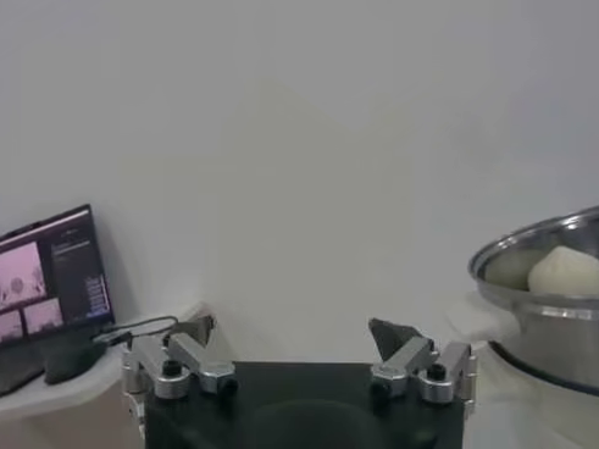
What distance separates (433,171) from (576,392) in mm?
444

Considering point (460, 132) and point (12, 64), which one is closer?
point (460, 132)

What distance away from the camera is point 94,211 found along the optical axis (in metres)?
0.841

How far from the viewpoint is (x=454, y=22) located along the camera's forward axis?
0.665m

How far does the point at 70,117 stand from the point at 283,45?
19.02 inches

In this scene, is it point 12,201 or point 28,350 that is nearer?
point 28,350

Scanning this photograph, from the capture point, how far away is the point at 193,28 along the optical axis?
0.757 meters

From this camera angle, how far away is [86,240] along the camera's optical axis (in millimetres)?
824

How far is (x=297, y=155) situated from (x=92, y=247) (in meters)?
0.473

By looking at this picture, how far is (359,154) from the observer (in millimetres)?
719

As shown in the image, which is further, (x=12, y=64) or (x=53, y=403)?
(x=12, y=64)

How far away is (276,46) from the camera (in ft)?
2.396

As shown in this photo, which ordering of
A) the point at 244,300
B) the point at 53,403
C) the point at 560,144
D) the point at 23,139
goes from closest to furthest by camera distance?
1. the point at 53,403
2. the point at 560,144
3. the point at 244,300
4. the point at 23,139

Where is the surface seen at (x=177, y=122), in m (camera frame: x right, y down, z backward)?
(-0.243, -0.201, -0.783)

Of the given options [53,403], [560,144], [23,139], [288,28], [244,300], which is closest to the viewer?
[53,403]

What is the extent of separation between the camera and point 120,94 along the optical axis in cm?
80.1

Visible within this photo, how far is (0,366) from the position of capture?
71.3 centimetres

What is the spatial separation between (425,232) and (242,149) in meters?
0.367

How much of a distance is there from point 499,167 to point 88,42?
826mm

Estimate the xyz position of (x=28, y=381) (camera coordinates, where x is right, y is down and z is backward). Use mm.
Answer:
(-415, 240, -585)

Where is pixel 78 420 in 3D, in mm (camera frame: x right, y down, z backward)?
(-510, 451, -889)

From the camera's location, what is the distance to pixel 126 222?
32.58 inches

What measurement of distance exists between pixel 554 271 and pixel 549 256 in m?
0.025
